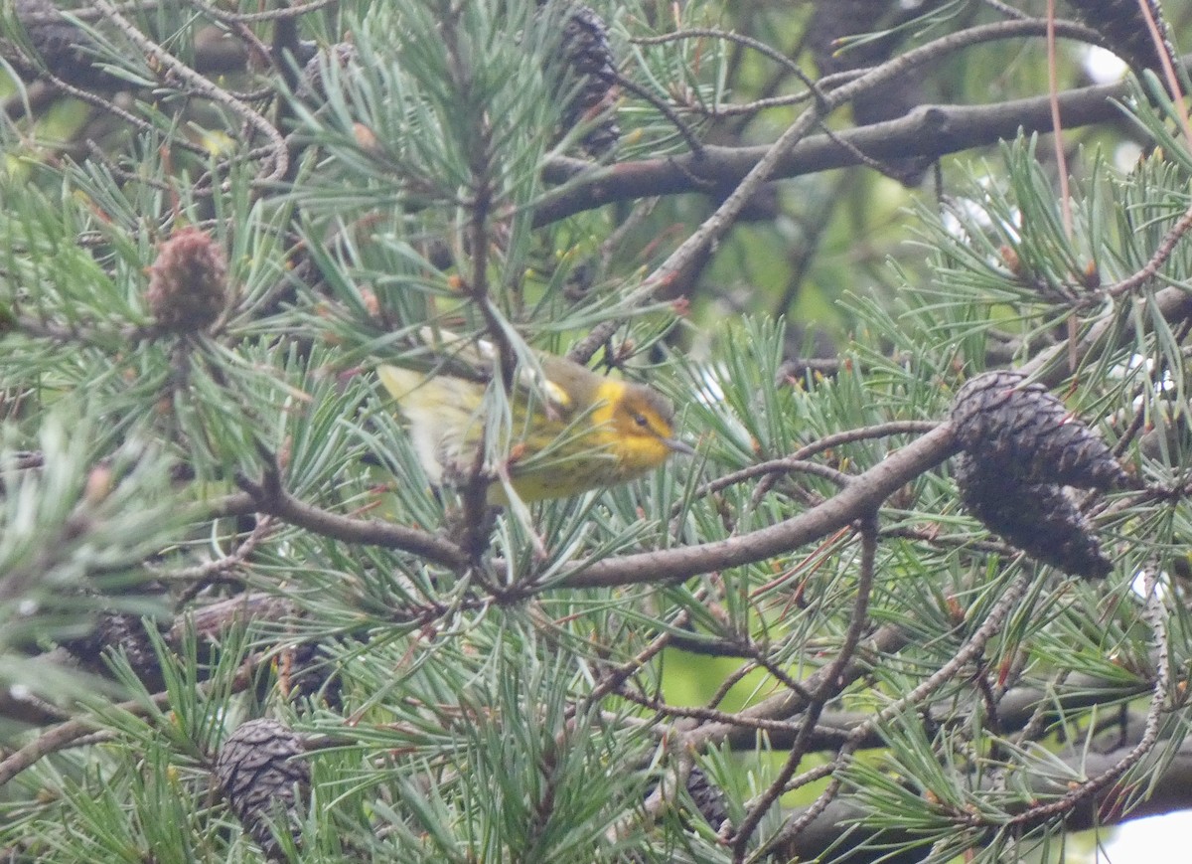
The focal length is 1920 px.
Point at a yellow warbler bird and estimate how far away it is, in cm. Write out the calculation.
Location: (543, 428)
Opposite edges: (405, 418), (693, 451)
Apparent span = sqrt((693 - 405)^2 + (451 - 418)^2) = 290 px
Real span: about 8.8 cm
Distance from the camera = focal length * real span / apparent span = 1920 * 8.8 / 290 = 58.3 cm
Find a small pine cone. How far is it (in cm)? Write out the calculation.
Location: (1030, 433)
Opposite edges: (956, 395), (1132, 483)
Apparent span = sqrt((1132 - 956)^2 + (483 - 395)^2) = 197 px
Real span: about 5.2 cm
Distance from the camera = focal length * real span / apparent span = 1920 * 5.2 / 197 = 50.7 cm
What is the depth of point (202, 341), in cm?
41.7
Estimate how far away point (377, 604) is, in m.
0.493
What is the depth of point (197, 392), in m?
0.414
